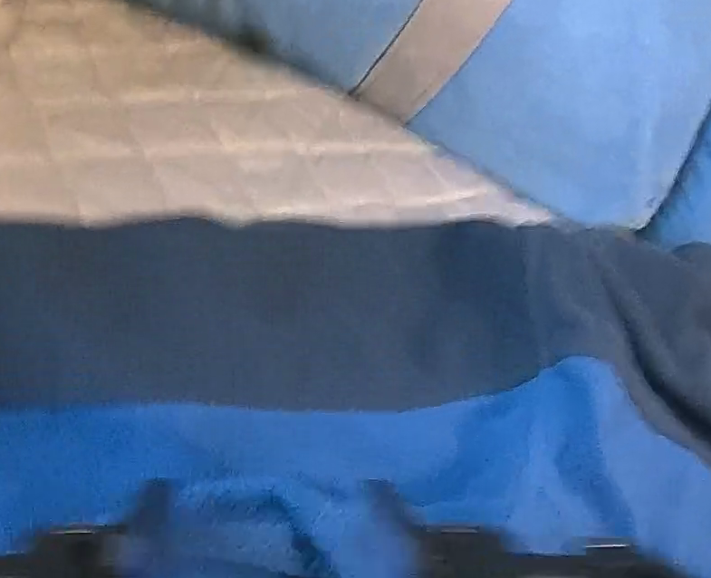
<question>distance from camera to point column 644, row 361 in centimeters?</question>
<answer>31.2 cm</answer>
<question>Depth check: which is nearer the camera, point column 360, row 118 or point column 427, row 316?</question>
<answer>Point column 427, row 316</answer>
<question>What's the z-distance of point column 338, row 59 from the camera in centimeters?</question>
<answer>35.8 cm</answer>
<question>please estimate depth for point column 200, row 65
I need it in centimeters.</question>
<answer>34.8 cm</answer>
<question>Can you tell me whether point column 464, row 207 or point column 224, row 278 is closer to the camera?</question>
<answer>Point column 224, row 278</answer>
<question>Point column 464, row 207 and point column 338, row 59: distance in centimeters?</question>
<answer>10.9 cm</answer>
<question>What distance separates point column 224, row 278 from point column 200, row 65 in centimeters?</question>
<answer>15.6 cm</answer>
